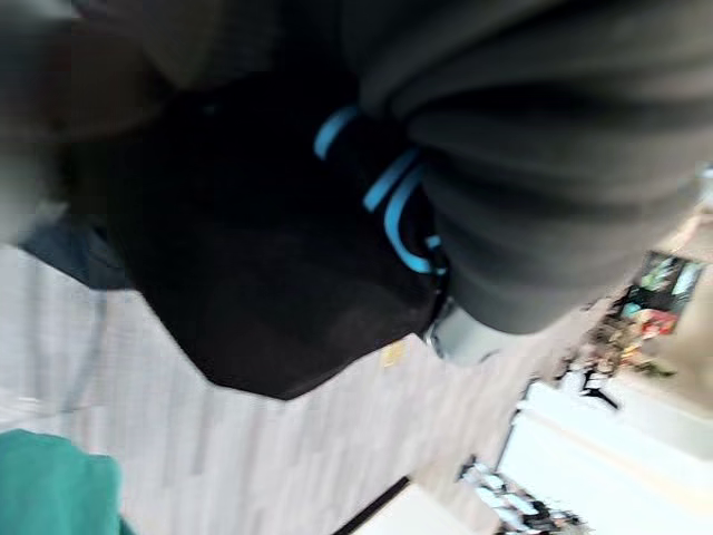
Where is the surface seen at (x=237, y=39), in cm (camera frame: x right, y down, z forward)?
(-3.0, -5.5, 7.7)

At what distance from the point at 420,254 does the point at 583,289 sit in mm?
38

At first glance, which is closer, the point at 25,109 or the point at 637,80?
the point at 637,80

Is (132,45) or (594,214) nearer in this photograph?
(594,214)

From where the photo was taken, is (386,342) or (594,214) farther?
(386,342)

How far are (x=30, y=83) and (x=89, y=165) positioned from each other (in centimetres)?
2.3

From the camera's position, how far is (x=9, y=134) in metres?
0.09

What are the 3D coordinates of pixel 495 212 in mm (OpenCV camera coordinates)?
(24, -12, 63)

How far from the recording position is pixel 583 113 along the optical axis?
4.9 cm

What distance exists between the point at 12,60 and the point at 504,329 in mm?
142

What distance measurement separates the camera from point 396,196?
0.08 meters

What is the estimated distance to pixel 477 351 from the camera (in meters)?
0.10

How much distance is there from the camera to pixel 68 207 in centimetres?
10.3

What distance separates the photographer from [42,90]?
87mm

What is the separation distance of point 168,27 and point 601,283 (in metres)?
0.11

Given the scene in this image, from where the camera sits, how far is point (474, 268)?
7.6 cm

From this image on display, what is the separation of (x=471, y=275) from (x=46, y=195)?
12.2cm

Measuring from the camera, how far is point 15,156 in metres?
0.09

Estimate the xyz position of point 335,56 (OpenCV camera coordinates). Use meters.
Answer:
(-0.007, -0.052, 0.079)

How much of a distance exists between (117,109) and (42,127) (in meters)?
0.02

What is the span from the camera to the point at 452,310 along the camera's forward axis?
92 mm
